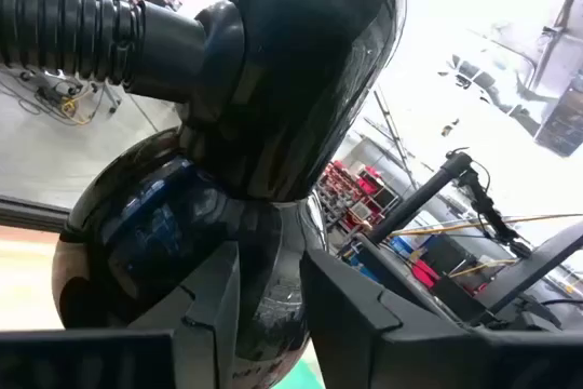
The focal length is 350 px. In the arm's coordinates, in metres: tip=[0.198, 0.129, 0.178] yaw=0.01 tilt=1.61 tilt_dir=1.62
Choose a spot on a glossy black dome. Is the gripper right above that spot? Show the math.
Glossy black dome: pixel (185, 238)
Going straight down, the gripper lands at: (265, 267)
Offset right in the image ≈ -0.025 m
Offset up in the image ≈ 0.000 m
Image right, in the arm's axes = (cos(yaw), sin(yaw)) = (cos(0.01), sin(0.01)) = (1.000, 0.010)
Image up, in the arm's axes = (-sin(yaw), cos(yaw)) = (-0.010, 1.000)
Move = offset right × image right + offset up × image up = -0.025 × (1.000, 0.010) + 0.000 × (-0.010, 1.000) = (-0.025, 0.000) m
New position = tip + move = (0.198, 0.129) + (-0.025, 0.000) = (0.173, 0.129) m
Distance to move = √((-0.025)² + 0.000²) = 0.025 m
Lined up (within 0.02 m)? 0.025 ≥ 0.02, so no
